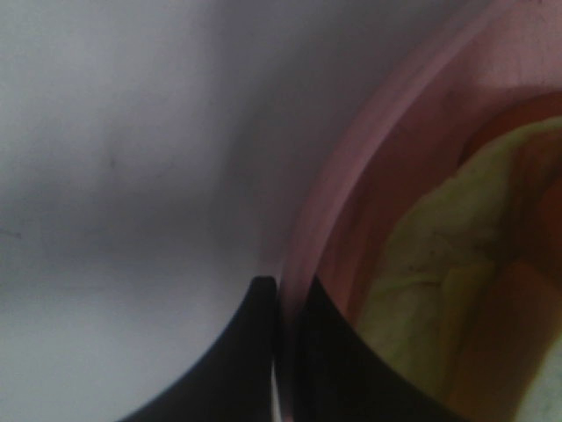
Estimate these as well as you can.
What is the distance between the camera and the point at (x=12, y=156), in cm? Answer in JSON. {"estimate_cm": 10.9}
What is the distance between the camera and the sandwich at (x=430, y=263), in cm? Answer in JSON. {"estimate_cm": 12.7}
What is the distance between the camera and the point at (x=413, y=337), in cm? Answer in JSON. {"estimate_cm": 12.8}
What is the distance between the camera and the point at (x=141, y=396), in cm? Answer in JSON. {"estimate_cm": 14.4}
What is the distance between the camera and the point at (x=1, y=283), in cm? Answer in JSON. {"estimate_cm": 11.8}
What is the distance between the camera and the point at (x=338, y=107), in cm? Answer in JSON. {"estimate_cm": 13.0}
